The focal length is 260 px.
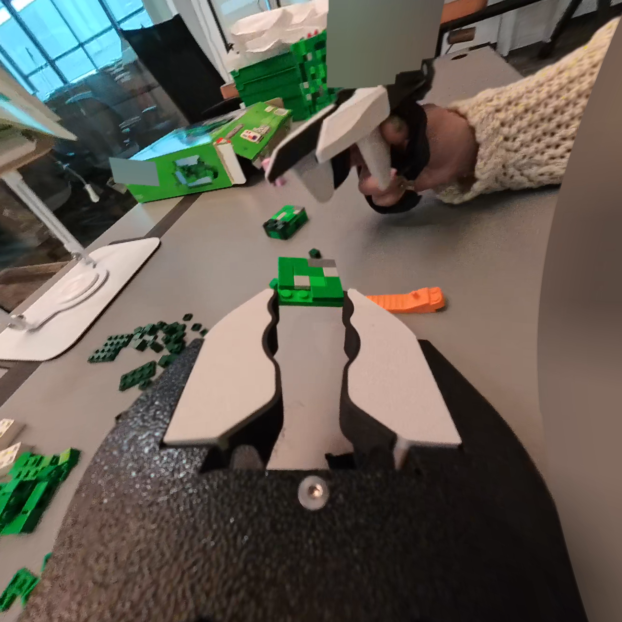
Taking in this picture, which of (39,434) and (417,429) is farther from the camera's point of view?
(39,434)

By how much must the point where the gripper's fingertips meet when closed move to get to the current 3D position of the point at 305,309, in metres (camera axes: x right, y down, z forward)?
(-0.005, 0.007, 0.091)

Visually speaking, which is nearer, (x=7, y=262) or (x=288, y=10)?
(x=288, y=10)

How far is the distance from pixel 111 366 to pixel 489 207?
0.402m

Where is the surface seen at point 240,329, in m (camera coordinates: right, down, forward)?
(-0.026, 0.007, 0.098)

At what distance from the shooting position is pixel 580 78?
0.202 m

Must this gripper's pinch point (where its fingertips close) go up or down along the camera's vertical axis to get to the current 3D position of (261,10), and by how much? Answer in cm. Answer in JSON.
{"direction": "up", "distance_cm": 354.3}

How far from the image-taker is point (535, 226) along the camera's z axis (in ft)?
0.729

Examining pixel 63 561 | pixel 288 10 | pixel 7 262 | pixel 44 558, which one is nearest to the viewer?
pixel 63 561

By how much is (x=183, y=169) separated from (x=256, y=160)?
14.7cm

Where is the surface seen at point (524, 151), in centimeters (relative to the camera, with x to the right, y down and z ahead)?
(18.7, -13.9, 22.8)

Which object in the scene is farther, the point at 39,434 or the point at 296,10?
the point at 296,10

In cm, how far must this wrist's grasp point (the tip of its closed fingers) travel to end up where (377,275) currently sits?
11.4

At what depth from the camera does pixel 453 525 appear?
4.5 cm

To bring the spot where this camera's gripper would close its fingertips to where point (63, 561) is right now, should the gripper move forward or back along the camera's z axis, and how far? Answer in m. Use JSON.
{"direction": "back", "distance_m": 0.100}

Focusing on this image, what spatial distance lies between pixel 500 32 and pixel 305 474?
14.334ft

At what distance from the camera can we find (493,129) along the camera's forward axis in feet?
0.738

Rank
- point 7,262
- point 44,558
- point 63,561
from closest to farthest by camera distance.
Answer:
point 63,561 → point 44,558 → point 7,262

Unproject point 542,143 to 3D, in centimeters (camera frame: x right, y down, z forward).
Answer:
(19.6, -14.3, 22.2)

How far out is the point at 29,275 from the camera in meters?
2.434

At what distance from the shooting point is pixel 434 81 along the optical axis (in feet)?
1.843

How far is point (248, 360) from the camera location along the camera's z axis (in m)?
0.084

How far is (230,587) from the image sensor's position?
0.039m

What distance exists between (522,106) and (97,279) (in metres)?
0.521

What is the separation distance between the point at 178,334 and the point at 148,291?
0.392ft

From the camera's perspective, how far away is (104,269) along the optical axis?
38.9cm

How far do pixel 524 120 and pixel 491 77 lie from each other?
411 mm
